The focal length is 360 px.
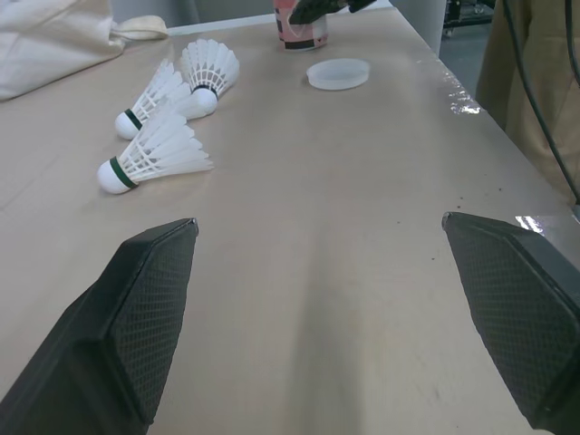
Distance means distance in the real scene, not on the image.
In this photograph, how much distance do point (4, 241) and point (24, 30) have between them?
14.92 inches

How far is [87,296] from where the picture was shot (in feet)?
0.20

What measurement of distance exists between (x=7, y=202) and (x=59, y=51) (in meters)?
0.34

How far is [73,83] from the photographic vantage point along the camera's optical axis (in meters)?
0.52

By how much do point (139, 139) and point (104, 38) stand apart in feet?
1.36

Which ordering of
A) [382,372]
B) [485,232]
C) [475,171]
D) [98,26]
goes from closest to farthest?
[485,232], [382,372], [475,171], [98,26]

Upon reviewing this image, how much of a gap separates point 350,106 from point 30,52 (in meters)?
0.46

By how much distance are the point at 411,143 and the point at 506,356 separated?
0.22 m

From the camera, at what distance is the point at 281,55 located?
484 millimetres

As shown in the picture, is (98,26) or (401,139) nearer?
(401,139)

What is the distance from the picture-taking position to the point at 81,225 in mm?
250

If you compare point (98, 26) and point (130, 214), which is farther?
point (98, 26)

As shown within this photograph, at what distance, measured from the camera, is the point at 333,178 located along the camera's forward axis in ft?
0.82

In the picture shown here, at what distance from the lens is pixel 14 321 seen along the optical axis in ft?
0.62

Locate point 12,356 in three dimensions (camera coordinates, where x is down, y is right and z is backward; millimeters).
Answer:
(68, -136, -170)

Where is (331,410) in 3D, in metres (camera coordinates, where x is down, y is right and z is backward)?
(0.074, 0.015, -0.134)

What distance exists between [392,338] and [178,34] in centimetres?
71.7

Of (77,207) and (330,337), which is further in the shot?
(77,207)

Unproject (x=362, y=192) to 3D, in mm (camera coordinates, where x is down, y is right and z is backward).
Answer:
(-16, 46, -233)

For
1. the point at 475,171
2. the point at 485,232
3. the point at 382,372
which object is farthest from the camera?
the point at 475,171

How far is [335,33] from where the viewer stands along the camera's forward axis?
53.4cm

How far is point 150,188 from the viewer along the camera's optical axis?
27.2 centimetres

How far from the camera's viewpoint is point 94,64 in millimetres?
569
